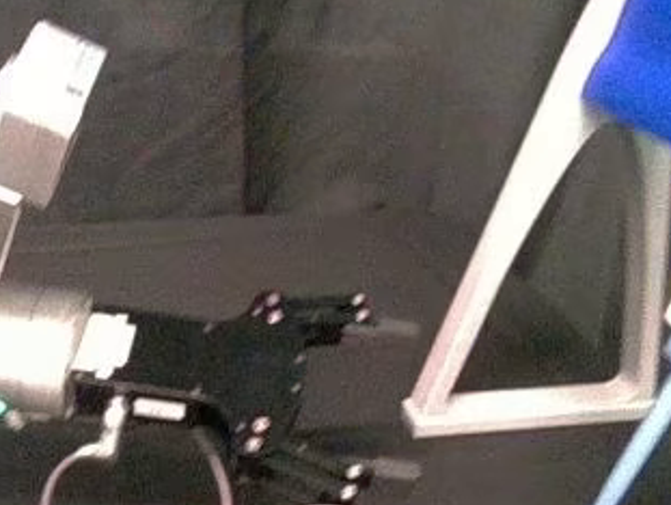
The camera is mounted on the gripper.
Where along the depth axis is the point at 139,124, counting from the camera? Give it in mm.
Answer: Close to 751 mm.
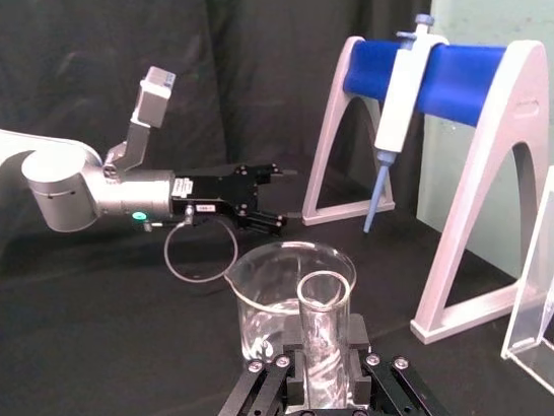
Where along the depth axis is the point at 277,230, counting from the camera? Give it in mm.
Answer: Close to 445 mm.
